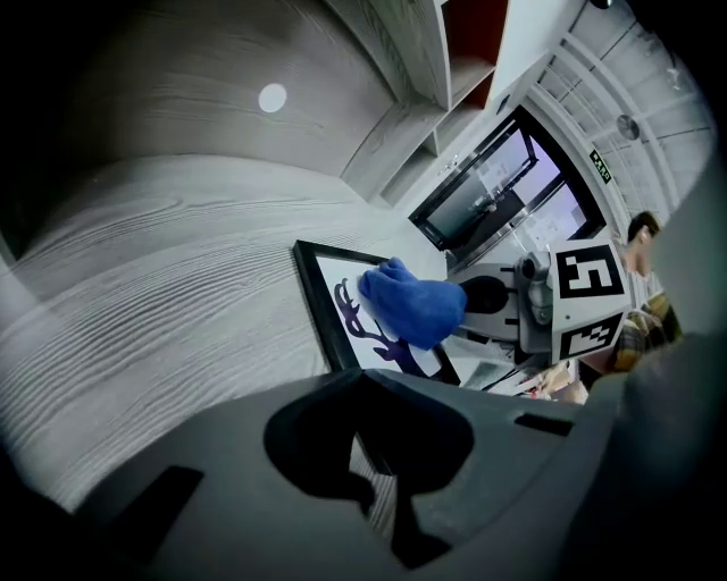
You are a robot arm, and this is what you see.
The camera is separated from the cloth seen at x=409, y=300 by 15.1 centimeters.
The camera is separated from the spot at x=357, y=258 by 20.8 centimeters.
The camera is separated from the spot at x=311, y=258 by 15.4 centimeters.
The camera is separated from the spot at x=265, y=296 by 11.5 centimeters.
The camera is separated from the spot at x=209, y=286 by 9.1 centimeters.
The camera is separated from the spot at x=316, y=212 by 24.0 centimeters.
